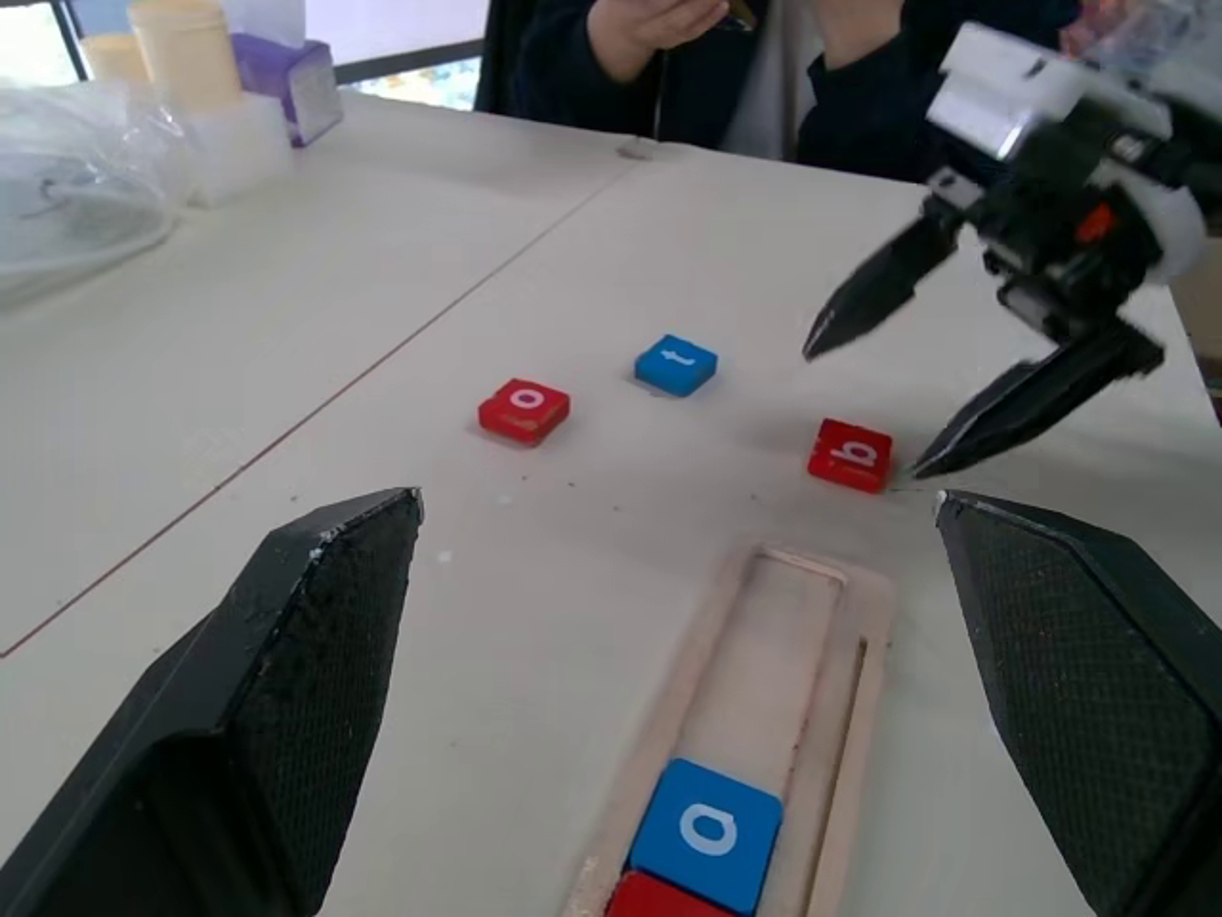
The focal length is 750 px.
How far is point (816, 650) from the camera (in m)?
0.23
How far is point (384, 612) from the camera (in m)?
0.09
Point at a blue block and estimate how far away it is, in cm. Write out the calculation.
Pixel: (707, 835)
Endpoints: (648, 810), (768, 860)
Apparent size = sqrt((768 - 648)**2 + (860 - 810)**2) = 130 px
Real size ~ 3.0 cm
Distance from the camera = focal length * real size / apparent size = 750 * 3.0 / 130 = 17.3 cm
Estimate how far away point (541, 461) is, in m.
0.30
